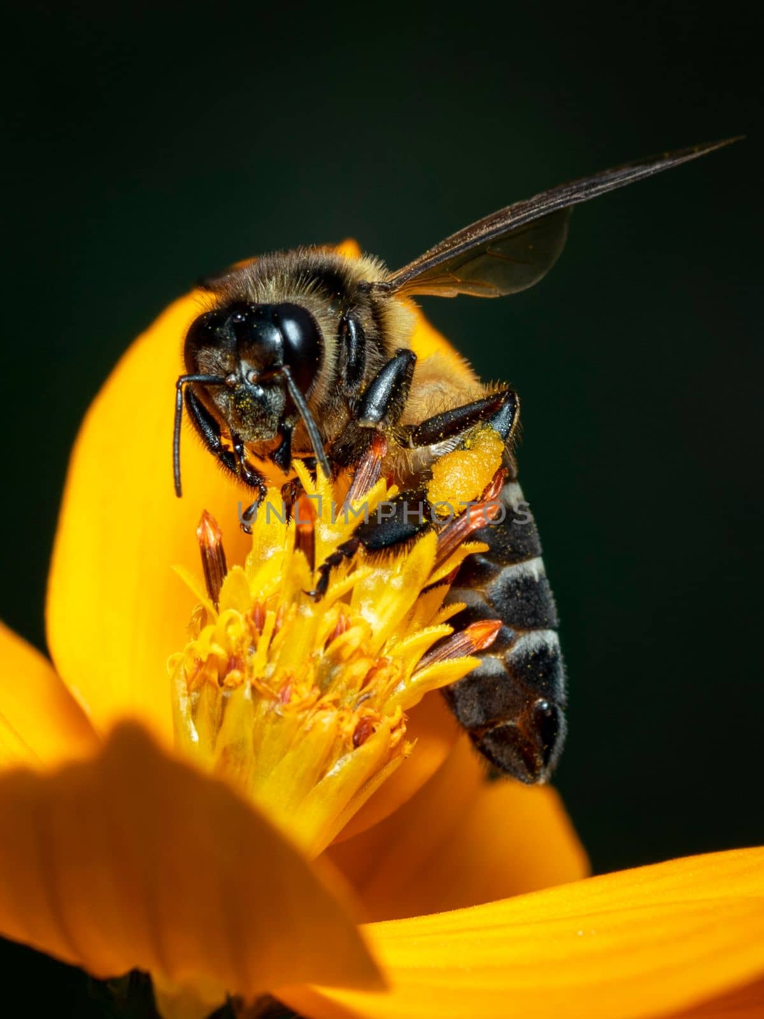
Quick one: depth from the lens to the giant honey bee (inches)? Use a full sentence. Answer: From the viewpoint of this photo, the giant honey bee is 1.6 in away.
